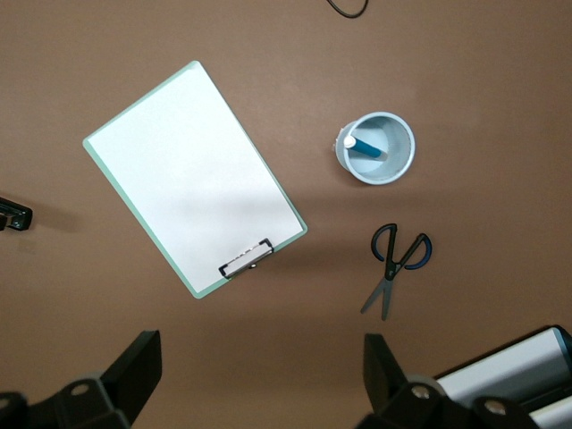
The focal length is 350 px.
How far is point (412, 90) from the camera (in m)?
0.511
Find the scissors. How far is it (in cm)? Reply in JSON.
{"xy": [391, 267], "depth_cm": 55.7}
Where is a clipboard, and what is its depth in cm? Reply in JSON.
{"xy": [177, 155], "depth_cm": 53.2}
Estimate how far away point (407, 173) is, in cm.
53.4
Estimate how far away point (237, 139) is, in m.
0.526
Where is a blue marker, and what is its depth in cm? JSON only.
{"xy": [352, 143], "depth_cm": 41.2}
